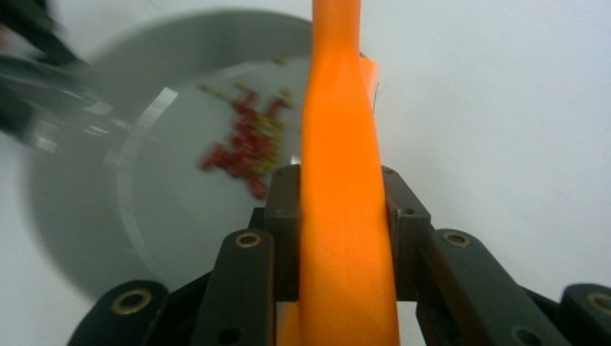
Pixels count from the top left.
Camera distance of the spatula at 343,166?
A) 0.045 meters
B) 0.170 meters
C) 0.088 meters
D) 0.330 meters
C)
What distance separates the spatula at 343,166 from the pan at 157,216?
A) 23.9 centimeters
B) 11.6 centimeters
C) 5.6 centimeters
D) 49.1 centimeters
B)
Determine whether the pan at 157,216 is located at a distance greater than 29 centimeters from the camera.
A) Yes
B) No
B)
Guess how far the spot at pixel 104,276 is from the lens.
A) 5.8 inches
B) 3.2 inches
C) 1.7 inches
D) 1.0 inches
A)
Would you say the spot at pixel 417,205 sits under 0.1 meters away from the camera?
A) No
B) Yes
B)
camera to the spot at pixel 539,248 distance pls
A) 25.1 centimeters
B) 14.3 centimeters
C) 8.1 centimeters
B)
